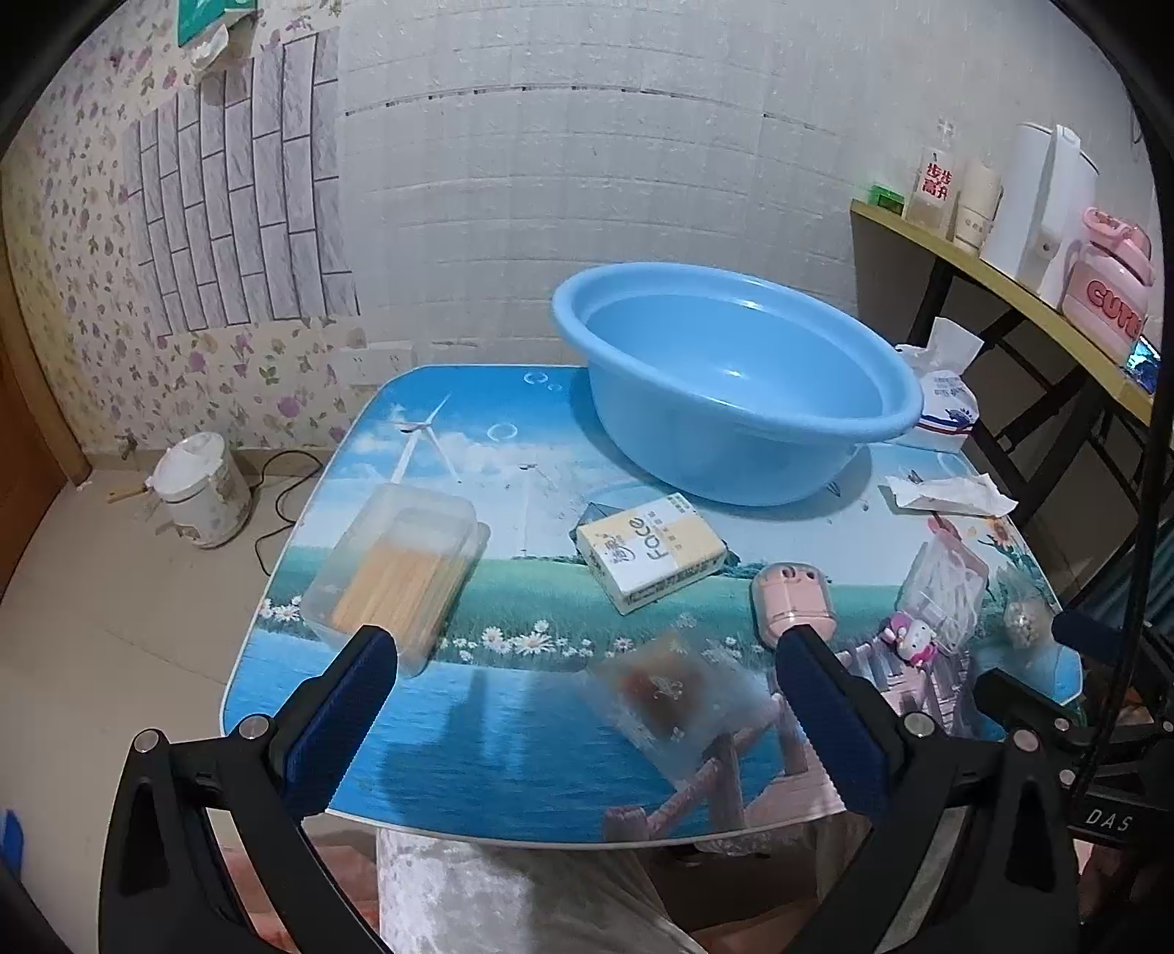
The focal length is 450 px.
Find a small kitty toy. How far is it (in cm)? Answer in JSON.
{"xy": [910, 638], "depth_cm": 18.6}
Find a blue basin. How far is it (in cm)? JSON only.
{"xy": [734, 382], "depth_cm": 37.3}
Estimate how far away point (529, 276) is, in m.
0.707
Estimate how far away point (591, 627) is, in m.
0.209
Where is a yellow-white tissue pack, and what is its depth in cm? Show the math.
Location: (650, 551)
Opposite edges: (593, 574), (706, 521)
Apparent size = √((706 − 593)² + (574 − 521)²) = 125 px
Actual size ≈ 6.5 cm
Distance from the camera = focal length × actual size ÷ apparent size = 450 × 6.5 ÷ 125 = 23.4 cm
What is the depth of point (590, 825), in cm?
14.2
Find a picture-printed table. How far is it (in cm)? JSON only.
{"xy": [513, 756], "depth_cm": 16.1}
